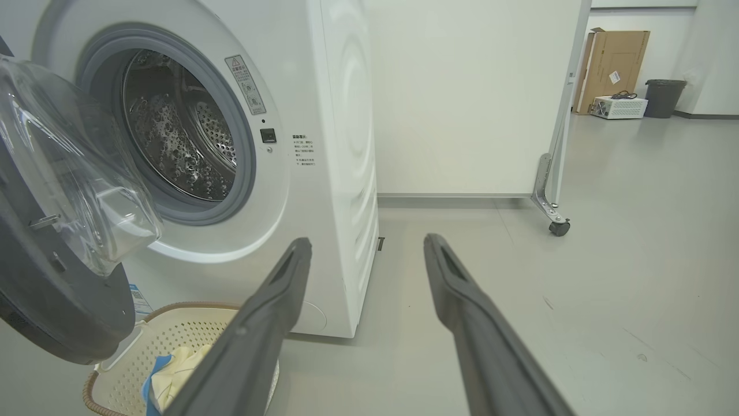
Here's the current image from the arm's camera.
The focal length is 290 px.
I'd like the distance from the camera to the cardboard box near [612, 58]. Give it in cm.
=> 228.3 cm
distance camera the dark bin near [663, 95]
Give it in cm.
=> 231.0 cm
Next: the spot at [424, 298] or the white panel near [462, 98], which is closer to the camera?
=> the spot at [424, 298]
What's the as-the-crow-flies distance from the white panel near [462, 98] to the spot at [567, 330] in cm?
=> 72.5 cm
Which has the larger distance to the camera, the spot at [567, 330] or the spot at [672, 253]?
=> the spot at [672, 253]
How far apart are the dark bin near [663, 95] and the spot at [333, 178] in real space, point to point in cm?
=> 326.5 cm
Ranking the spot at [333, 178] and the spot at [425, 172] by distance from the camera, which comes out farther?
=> the spot at [425, 172]
